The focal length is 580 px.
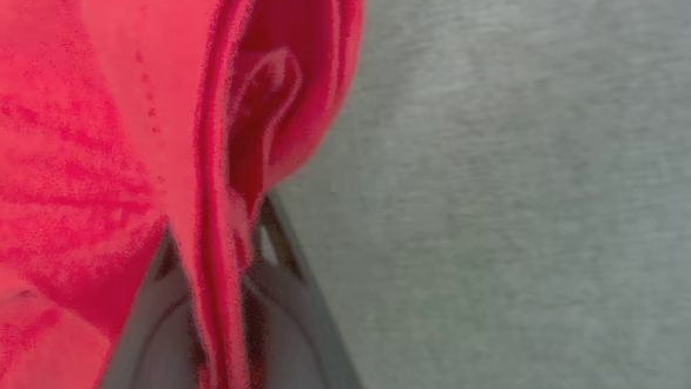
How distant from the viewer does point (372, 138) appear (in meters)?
0.131

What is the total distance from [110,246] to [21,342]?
0.120 ft

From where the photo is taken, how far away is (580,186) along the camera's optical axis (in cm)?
13.1

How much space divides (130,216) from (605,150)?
102mm

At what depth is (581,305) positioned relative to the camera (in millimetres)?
132

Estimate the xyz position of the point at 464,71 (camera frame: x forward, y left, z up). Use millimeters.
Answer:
(130, -25, 27)

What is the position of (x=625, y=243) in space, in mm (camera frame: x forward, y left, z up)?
(131, -56, -10)

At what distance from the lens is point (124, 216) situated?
126 millimetres

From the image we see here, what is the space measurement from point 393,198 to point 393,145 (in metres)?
0.012

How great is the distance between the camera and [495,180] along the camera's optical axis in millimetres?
132

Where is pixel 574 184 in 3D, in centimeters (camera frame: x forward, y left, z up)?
(13.1, -4.6, 0.2)

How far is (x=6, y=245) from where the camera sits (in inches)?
5.11

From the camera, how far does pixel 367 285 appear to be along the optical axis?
13.5cm

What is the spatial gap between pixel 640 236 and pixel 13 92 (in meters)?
0.143

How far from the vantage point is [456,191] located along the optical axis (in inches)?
5.20

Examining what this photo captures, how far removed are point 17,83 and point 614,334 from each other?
14.4 centimetres

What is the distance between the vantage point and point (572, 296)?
132 mm

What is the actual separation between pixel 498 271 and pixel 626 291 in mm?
25
